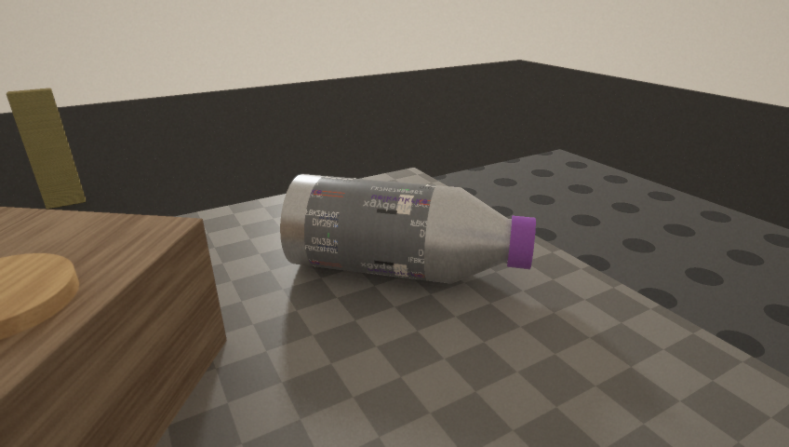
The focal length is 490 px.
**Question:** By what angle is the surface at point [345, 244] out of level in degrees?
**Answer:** 86 deg

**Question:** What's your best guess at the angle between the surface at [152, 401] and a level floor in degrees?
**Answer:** 90 deg

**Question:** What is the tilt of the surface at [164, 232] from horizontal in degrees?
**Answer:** 0 deg

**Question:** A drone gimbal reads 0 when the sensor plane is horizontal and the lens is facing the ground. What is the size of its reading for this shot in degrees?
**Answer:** 64 deg

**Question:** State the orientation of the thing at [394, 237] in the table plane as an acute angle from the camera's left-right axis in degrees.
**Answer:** 14 deg

